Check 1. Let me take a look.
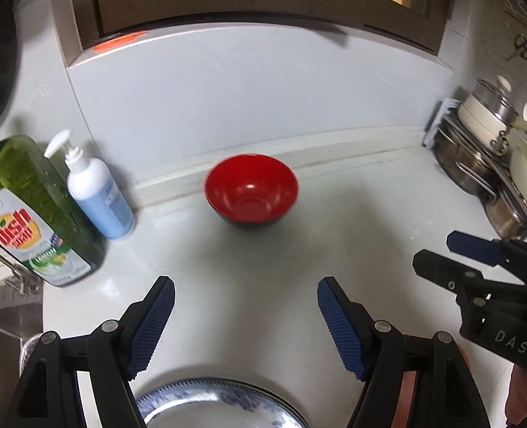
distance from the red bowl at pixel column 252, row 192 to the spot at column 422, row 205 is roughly 0.34 meters
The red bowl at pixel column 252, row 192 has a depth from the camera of 0.35 meters.
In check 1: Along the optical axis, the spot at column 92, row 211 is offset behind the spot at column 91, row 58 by 0.07 meters.
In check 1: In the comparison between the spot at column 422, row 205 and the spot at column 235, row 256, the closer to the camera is the spot at column 235, row 256.
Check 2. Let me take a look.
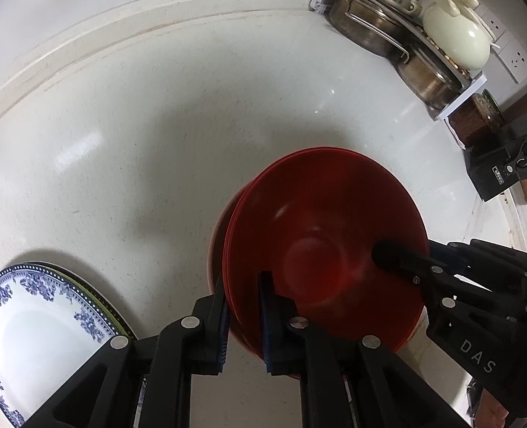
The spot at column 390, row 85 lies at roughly 0.36 meters from the camera.
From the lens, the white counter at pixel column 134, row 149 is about 0.19 meters away.
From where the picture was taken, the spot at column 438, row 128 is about 0.36 meters away.
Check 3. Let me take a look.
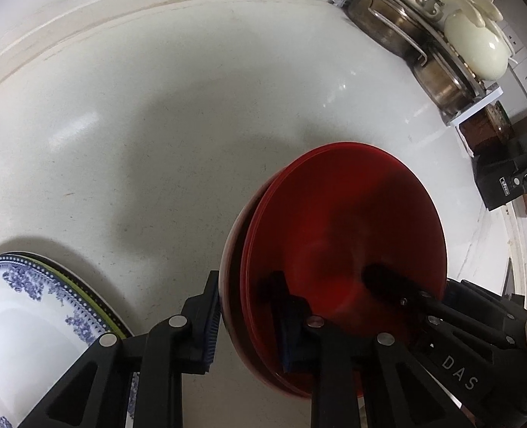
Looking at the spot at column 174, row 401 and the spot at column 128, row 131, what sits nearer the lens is the spot at column 174, row 401.
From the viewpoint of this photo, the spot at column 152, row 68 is 0.18 meters away.
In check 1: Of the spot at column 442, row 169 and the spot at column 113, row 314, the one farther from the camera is the spot at column 442, row 169.
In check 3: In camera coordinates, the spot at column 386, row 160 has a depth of 0.11 meters.
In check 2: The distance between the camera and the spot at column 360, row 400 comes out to 0.05 meters.
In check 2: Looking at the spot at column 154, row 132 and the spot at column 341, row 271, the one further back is the spot at column 154, row 132.
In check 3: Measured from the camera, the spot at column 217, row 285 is 0.10 meters away.
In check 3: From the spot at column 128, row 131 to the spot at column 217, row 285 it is 0.15 meters.
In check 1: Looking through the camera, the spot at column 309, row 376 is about 0.22 meters away.
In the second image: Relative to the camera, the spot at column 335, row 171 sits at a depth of 0.13 meters.
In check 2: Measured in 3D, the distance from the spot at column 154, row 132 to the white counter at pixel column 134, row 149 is 0.03 meters.
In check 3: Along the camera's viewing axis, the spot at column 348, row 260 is 0.16 meters out.
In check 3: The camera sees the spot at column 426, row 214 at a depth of 0.12 meters.
